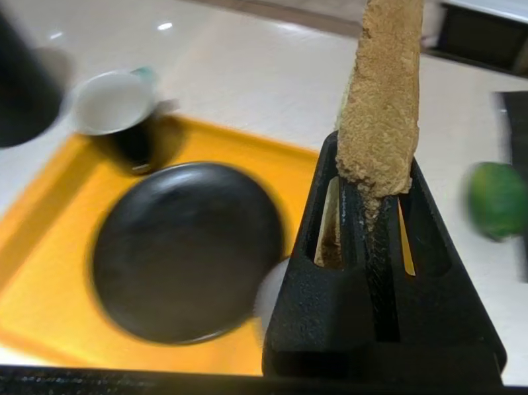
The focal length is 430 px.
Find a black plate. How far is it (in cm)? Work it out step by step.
Pixel: (189, 238)
Edge pixels: (139, 336), (231, 168)
Size in the image = sqrt((231 - 139)**2 + (336 - 168)**2) = 192 px
Physical size ~ 19.5 cm
Distance from the camera = focal length * physical size / size in the image = 430 * 19.5 / 192 = 43.7 cm
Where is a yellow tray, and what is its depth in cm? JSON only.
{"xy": [33, 307], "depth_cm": 42.2}
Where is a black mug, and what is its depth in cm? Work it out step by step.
Pixel: (112, 104)
Edge pixels: (107, 72), (125, 169)
Size in the image = sqrt((125 - 107)**2 + (169 - 72)**2) = 99 px
Physical size ~ 11.0 cm
Distance from the camera = focal length * physical size / size in the image = 430 * 11.0 / 99 = 47.8 cm
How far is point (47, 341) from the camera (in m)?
0.403
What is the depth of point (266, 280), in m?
0.388
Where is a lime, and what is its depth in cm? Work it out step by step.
Pixel: (497, 191)
Edge pixels: (498, 163), (498, 240)
Size in the image = 240 - 163 = 77 px
Physical size ~ 8.3 cm
Distance from the camera = focal length * physical size / size in the image = 430 * 8.3 / 77 = 46.4 cm
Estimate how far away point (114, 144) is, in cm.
44.6
